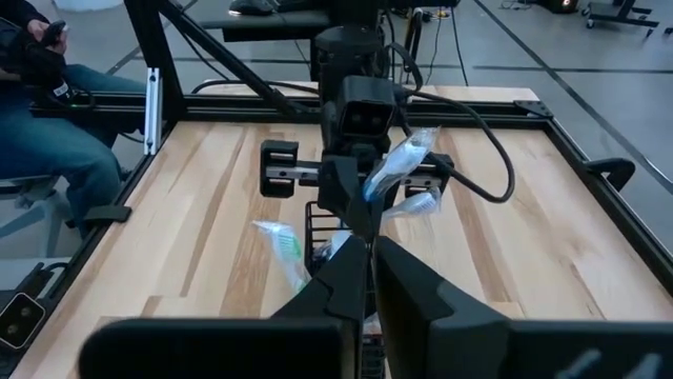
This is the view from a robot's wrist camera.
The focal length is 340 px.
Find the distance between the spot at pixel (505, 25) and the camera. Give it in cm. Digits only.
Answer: 389.9
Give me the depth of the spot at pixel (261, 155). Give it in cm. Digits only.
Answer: 30.1
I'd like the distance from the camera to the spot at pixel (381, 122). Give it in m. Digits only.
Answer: 0.314
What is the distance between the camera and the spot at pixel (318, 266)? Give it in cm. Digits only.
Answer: 40.5
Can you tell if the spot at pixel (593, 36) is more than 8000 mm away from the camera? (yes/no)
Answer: No.
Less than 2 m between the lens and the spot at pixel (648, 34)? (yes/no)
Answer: No.
